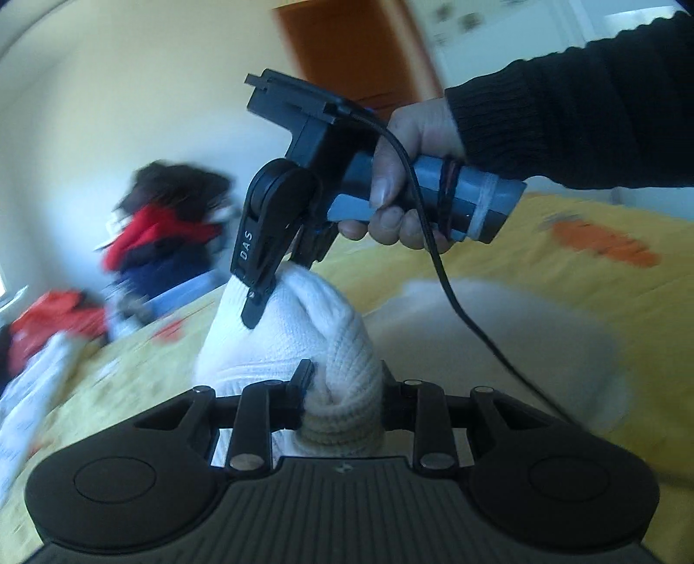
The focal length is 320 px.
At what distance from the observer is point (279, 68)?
1936mm

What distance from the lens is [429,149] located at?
188mm

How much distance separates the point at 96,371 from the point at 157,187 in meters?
1.461

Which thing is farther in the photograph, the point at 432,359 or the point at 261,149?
the point at 261,149

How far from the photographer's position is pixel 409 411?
0.095 meters

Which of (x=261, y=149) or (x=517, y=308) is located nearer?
(x=517, y=308)

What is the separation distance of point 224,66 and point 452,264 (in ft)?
7.655

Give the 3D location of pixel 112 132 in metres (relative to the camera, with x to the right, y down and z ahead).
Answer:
(-1.715, -1.172, 1.751)

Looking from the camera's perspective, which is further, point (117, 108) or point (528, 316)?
point (117, 108)

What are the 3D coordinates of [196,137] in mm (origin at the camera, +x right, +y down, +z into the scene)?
(-1044, -1086, 1969)

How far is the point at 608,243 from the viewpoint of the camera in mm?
313

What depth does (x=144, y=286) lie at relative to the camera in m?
1.433

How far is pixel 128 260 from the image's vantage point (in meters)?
1.485

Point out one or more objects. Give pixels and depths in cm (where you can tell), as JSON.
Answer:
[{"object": "black cable", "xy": [468, 320]}, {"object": "white knitted garment", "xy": [299, 330]}, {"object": "yellow flowered bedspread", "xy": [585, 304], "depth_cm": 25.1}]

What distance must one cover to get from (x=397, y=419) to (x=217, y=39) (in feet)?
8.693

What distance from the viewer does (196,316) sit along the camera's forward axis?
1.979ft

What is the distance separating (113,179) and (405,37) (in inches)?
98.41

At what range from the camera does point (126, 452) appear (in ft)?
0.177
